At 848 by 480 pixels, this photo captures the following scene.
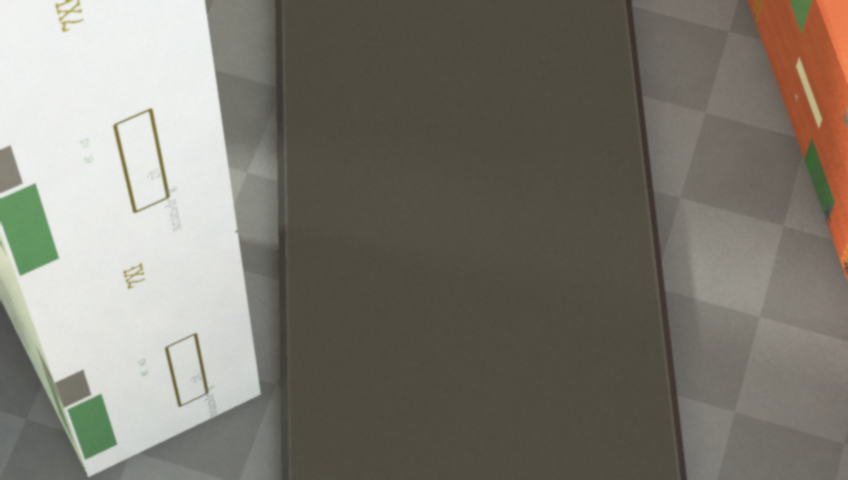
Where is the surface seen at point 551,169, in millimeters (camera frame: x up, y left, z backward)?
(14, -26, -408)

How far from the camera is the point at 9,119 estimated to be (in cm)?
27.6

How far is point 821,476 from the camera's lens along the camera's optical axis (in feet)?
1.266

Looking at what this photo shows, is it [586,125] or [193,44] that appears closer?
[193,44]

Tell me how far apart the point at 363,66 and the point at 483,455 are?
0.091 m

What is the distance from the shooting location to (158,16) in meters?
0.274

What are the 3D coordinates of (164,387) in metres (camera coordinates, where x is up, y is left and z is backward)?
(-0.027, 0.048, -0.368)

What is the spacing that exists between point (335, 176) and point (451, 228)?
0.026 meters

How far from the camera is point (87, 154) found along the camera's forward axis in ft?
0.960

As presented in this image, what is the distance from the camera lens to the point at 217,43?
43.2 centimetres

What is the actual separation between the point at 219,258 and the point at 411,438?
0.206 ft

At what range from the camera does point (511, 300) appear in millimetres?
394

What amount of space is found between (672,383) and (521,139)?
0.061 meters

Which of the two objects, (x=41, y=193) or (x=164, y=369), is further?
(x=164, y=369)

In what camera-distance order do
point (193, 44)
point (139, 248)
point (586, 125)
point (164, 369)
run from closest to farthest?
point (193, 44)
point (139, 248)
point (164, 369)
point (586, 125)

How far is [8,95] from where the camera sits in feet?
0.890

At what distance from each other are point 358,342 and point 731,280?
78mm

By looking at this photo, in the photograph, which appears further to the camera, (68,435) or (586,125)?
(586,125)

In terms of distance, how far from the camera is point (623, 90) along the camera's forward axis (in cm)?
41.8

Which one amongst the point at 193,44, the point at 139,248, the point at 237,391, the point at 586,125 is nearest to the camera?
the point at 193,44

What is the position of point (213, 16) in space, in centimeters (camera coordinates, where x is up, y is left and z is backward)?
(4.9, 4.6, -43.5)

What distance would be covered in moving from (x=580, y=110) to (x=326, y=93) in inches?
2.08

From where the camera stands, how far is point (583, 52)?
422 millimetres
